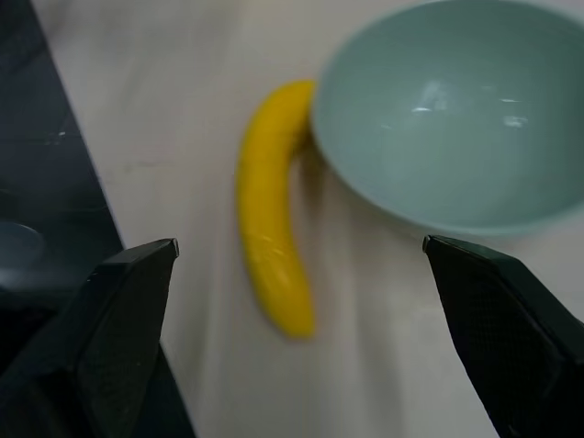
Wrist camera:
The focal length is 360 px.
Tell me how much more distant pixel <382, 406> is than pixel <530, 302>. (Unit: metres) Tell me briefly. 0.097m.
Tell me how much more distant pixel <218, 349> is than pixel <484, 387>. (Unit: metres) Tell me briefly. 0.111m.
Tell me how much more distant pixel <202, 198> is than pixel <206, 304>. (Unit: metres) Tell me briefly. 0.032m.
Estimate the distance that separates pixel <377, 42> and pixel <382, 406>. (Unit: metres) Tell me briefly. Close to 0.180m.
